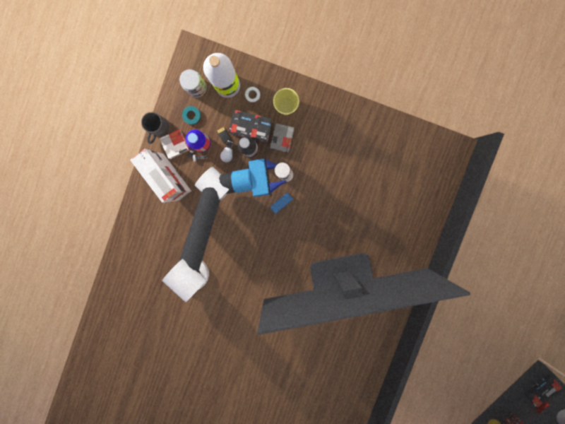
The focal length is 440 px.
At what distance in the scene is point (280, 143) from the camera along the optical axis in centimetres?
157.3

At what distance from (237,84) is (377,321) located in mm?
984

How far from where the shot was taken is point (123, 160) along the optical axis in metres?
2.456

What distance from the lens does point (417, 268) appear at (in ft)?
5.326

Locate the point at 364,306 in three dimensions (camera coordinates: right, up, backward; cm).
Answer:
(23.0, -26.4, -124.3)

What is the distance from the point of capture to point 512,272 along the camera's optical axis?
8.126 ft

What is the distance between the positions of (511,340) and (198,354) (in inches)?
71.81

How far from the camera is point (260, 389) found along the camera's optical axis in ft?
5.419

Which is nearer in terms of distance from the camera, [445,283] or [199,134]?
[445,283]

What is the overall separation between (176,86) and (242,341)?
3.143 feet

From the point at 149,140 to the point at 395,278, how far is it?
3.142 feet

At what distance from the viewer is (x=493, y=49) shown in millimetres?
2411

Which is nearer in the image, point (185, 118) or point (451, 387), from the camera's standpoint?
point (185, 118)

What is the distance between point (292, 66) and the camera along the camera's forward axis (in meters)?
2.422

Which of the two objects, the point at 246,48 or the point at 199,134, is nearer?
the point at 199,134

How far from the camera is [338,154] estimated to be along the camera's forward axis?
5.257 feet

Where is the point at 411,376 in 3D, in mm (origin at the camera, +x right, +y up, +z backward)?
(729, -928, -2513)
